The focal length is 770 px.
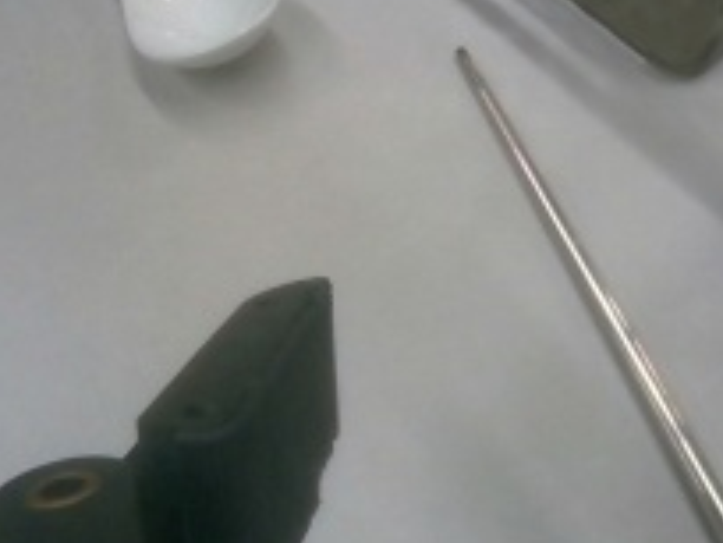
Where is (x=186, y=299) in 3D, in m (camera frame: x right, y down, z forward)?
(-0.043, 0.007, 0.203)

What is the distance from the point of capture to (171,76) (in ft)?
0.788

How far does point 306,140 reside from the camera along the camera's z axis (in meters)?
0.222

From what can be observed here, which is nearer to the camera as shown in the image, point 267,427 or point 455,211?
point 267,427

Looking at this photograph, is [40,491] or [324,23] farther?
[324,23]

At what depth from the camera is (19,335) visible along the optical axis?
0.205 m

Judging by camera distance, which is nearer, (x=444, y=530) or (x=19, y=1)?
(x=444, y=530)

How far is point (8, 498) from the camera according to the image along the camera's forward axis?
6.9 cm

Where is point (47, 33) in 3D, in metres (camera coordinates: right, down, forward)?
(-0.094, -0.073, 0.255)

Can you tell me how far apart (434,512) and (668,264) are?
85 millimetres

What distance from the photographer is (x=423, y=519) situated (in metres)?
0.168

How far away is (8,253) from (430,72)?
0.124 meters

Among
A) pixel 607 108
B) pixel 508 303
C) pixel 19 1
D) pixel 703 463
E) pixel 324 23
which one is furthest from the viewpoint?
pixel 19 1

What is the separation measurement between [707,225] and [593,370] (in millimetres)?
52

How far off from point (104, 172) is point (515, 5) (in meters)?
0.130

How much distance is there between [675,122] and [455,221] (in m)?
0.070

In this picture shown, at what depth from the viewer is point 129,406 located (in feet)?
0.628

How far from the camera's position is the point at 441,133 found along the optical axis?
8.55 inches

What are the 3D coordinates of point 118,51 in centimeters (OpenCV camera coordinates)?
(-7.1, -6.6, 24.7)

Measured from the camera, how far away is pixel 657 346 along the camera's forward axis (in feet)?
0.584

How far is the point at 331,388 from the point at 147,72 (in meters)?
0.171

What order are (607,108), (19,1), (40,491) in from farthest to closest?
(19,1), (607,108), (40,491)

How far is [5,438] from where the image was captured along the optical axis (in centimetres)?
19.2
